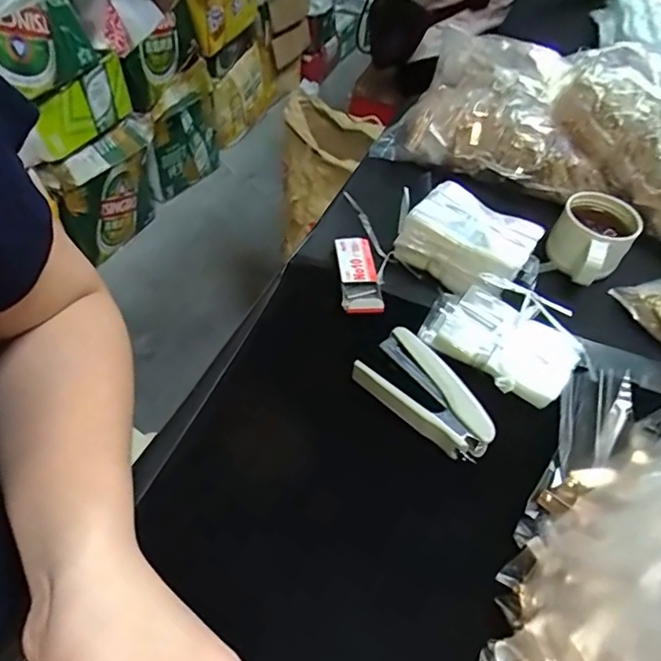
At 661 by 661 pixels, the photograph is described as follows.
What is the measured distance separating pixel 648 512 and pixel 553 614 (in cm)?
8.0

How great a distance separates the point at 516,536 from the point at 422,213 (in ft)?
0.814

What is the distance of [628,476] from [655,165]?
29.8cm

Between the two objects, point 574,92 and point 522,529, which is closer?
point 522,529

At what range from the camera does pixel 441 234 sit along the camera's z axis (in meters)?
0.416

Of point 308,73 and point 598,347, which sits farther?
point 308,73

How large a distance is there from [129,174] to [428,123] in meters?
1.074

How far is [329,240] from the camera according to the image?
0.454 m

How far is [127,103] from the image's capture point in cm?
131.9

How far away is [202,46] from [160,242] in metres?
0.585

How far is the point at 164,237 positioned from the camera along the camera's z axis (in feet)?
5.445

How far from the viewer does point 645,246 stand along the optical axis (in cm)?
47.5

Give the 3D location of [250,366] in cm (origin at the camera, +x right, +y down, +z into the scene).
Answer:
(-6.5, 2.9, 43.0)

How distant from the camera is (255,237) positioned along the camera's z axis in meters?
1.496

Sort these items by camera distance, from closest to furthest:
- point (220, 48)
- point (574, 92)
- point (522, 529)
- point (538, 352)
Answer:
point (522, 529), point (538, 352), point (574, 92), point (220, 48)

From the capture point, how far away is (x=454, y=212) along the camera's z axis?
0.429 meters

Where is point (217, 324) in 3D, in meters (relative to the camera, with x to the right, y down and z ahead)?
(-0.321, -0.017, 1.510)

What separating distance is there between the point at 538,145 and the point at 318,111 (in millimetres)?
668

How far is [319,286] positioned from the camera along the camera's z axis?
42.3 centimetres

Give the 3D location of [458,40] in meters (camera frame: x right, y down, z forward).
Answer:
(0.154, -0.347, 0.635)

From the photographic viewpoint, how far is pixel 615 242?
42.6cm

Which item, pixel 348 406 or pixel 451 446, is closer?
pixel 451 446

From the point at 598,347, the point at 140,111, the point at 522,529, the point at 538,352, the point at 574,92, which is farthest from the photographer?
the point at 140,111
